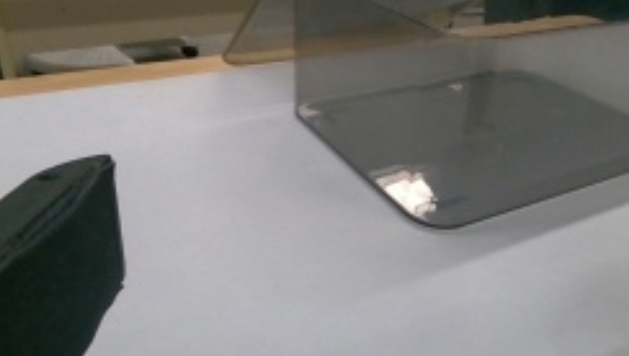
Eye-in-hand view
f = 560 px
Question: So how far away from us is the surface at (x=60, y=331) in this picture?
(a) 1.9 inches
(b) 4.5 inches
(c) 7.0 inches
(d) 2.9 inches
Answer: d

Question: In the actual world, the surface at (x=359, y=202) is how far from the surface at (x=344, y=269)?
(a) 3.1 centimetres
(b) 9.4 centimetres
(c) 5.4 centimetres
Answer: c

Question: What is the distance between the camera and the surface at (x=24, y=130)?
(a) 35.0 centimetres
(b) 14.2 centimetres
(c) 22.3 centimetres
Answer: a

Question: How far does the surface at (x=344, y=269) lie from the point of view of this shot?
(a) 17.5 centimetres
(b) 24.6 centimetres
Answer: b

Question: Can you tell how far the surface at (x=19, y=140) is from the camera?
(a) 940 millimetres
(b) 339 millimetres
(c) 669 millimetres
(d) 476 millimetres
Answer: b

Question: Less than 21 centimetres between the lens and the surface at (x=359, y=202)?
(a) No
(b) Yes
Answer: a

